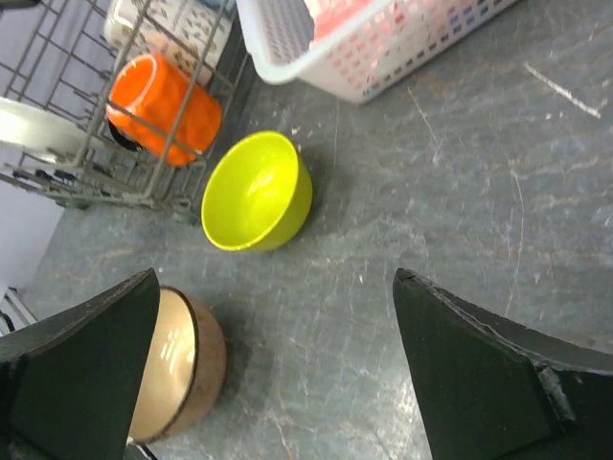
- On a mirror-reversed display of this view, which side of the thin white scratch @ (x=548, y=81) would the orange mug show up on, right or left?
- right
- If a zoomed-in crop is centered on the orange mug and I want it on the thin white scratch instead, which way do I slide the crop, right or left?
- right
